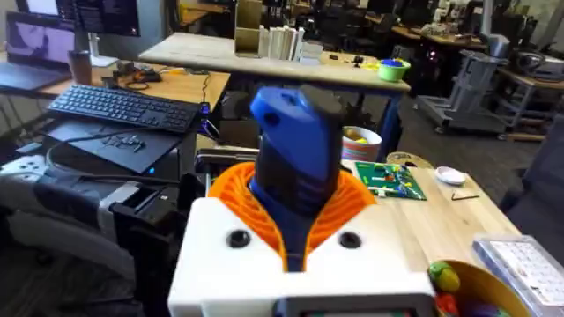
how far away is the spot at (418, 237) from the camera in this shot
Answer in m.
It's about 0.672 m away.
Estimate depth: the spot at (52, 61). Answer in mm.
It's 1376 mm away.
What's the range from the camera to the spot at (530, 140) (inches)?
Around 141.1 in.
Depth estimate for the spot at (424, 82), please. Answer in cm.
Approximately 430.2 cm.
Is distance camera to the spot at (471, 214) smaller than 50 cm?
No
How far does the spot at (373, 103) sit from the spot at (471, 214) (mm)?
3159 mm or so.
